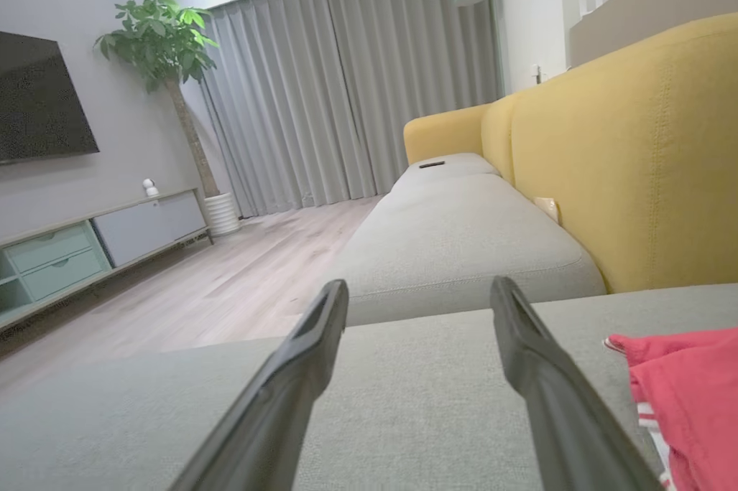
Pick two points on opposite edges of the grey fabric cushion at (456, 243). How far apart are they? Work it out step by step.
Physical size ≈ 50.2 cm
Opposite edges: (336, 259), (565, 230)
Apparent size = √((565 − 336)² + (259 − 230)²) = 231 px
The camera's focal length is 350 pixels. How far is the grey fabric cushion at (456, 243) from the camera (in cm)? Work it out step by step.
Depth = focal length × physical size / apparent size = 350 × 50.2 / 231 = 76.1 cm
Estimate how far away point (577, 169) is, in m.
0.747
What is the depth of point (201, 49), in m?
3.030
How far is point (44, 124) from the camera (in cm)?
201.7
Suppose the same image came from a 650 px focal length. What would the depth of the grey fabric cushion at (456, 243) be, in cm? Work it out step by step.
Depth = focal length × physical size / apparent size = 650 × 50.2 / 231 = 141.3 cm
